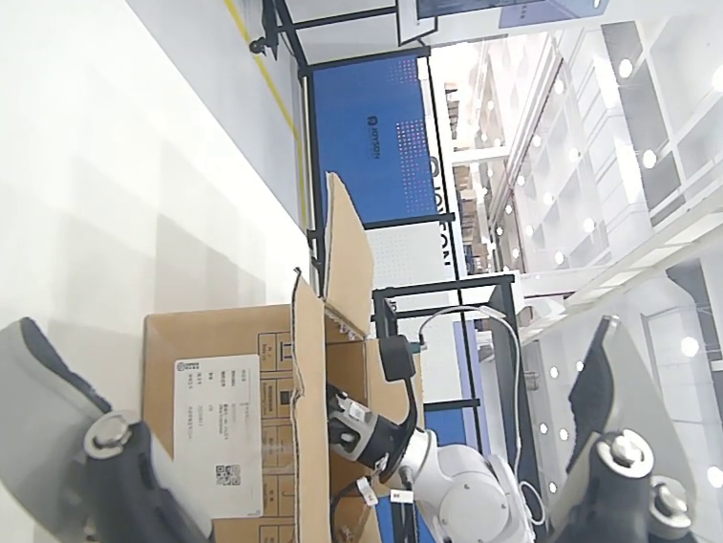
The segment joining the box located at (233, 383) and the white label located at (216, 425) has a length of 1.4 inches.
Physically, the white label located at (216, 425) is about 4.9 inches in length.
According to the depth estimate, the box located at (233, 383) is 14.4 inches from the camera.
